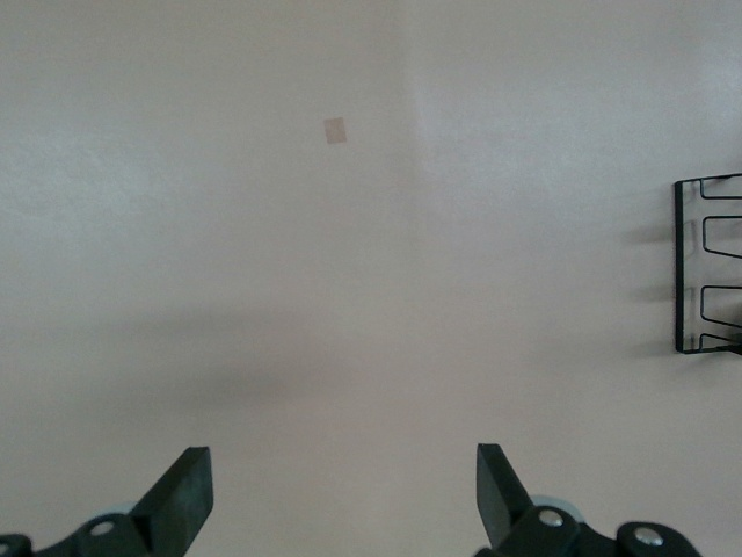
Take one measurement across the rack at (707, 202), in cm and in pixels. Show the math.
Actual size ≈ 23.0 cm
Edges: (707, 176), (707, 352)
Apparent size = 352 − 176 = 176 px
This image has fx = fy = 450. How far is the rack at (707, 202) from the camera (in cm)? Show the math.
Depth = focal length × actual size ÷ apparent size = 450 × 23.0 ÷ 176 = 58.8 cm
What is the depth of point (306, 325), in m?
0.58
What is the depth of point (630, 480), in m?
0.62
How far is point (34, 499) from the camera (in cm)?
61.0
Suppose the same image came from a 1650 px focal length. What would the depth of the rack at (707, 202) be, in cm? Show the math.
Depth = focal length × actual size ÷ apparent size = 1650 × 23.0 ÷ 176 = 215.6 cm
